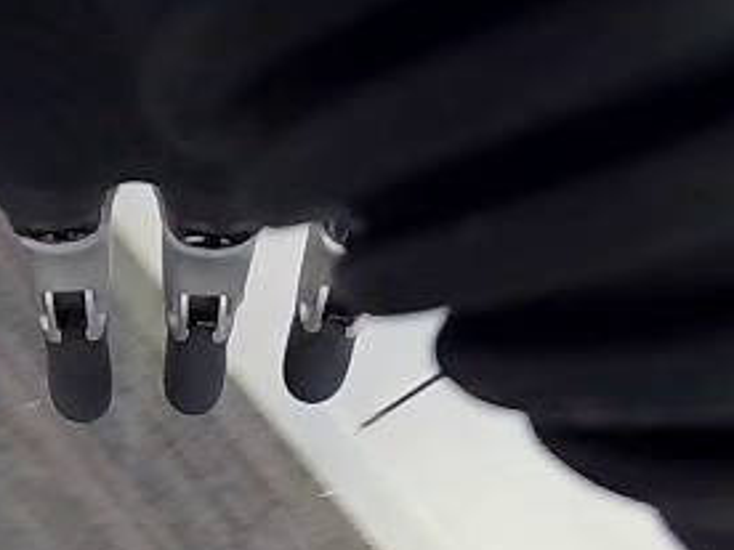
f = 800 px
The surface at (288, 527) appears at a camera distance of 0.608 m.
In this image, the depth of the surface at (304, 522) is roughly 0.614 m.
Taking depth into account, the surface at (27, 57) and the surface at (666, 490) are 0.065 m apart.
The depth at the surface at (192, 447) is 0.604 m.
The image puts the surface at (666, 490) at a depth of 0.072 m.
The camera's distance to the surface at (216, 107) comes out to 0.068 m.
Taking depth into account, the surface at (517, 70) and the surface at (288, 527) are 0.591 m apart.
